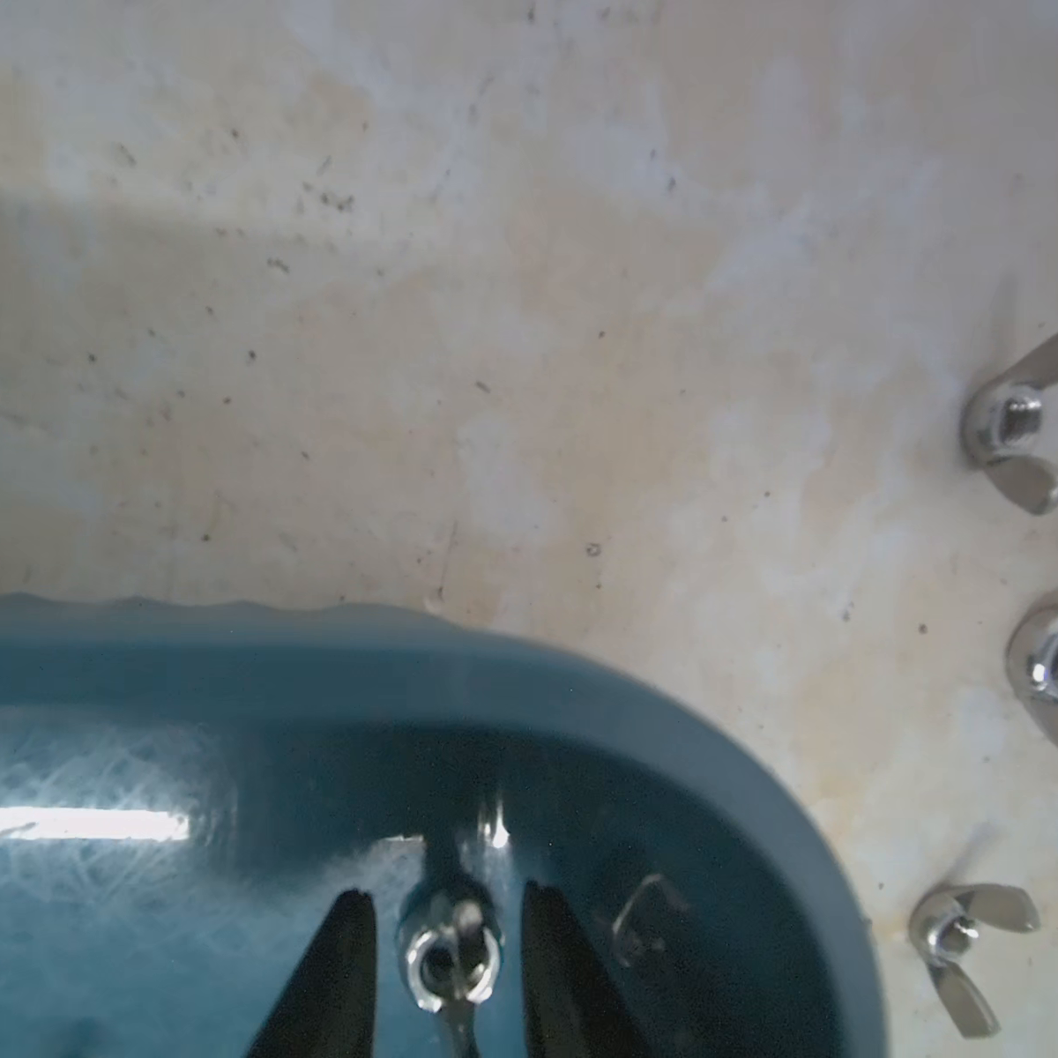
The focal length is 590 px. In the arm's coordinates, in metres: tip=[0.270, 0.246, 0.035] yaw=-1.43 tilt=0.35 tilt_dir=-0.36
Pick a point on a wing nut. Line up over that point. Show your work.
Wing nut: pixel (451, 958)
Going straight down, the gripper lands at: (464, 826)
Gap right in the image ≈ -0.003 m
Gap up in the image ≈ -0.020 m
Image right, in the arm's axes = (cos(yaw), sin(yaw)) = (cos(-1.43), sin(-1.43)) = (0.140, -0.990)
Image up, in the arm's axes = (-sin(yaw), cos(yaw)) = (0.990, 0.140)
Move = gap right · image right + gap up · image up = -0.003 · (0.140, -0.990) + (-0.020) · (0.990, 0.140) = (-0.020, 0.000) m
New position = tip + move = (0.270, 0.246) + (-0.020, 0.000) = (0.250, 0.246) m
Distance to move = √((-0.020)² + 0.000²) = 0.02000 m
Lined up before moving (within 0.02 m)? 0.02000 ≥ 0.02, so no
